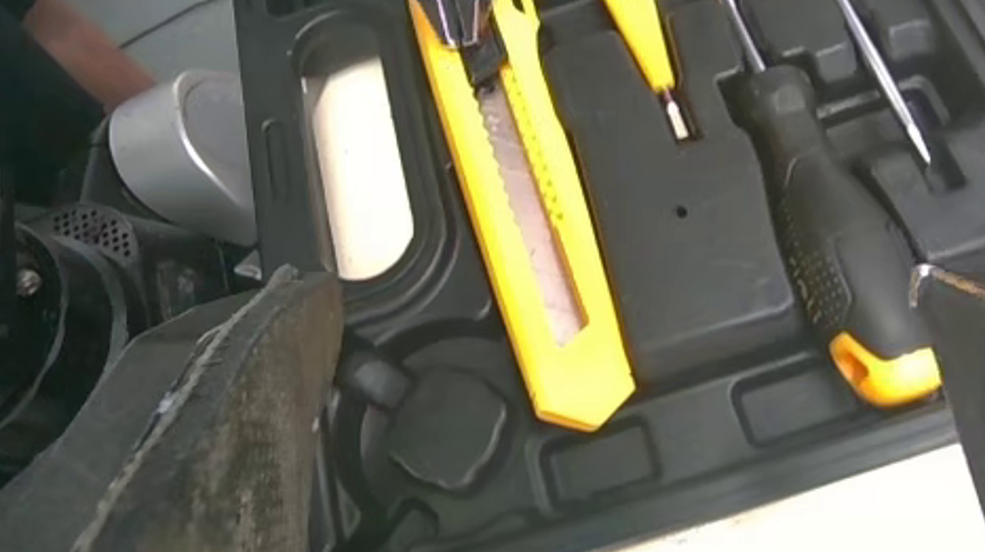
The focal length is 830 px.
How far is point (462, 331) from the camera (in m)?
0.201
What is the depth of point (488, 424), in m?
0.189
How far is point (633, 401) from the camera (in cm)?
19.1
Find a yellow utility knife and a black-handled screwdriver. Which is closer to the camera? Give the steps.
Yellow utility knife: at (505, 135), depth ≈ 21.7 cm
Black-handled screwdriver: at (848, 258), depth ≈ 18.1 cm
Depths: 18.1 < 21.7
Closer to the camera: black-handled screwdriver
